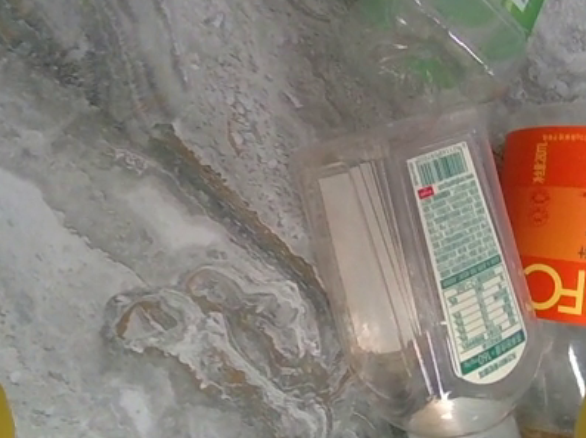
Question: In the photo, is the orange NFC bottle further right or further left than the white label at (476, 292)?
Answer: Right.

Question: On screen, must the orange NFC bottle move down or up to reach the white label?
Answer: Down.

